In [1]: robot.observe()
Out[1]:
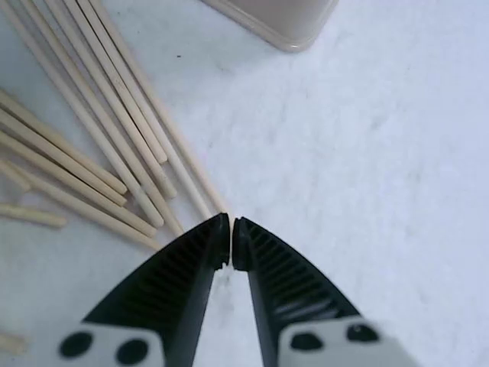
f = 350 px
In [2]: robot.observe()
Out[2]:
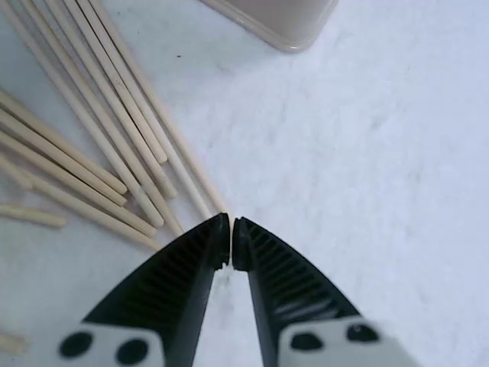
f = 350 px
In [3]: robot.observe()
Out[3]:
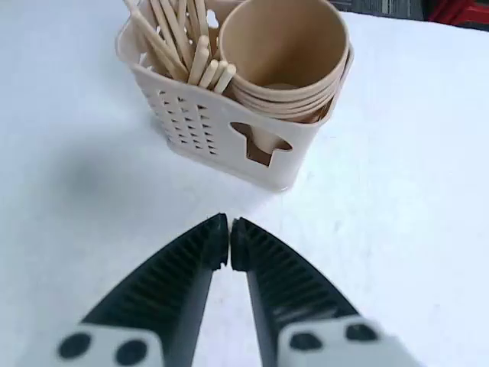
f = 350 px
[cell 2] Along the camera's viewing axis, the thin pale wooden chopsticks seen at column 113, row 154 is 18 centimetres out.
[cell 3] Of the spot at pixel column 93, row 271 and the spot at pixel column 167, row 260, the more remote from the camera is the spot at pixel column 93, row 271.
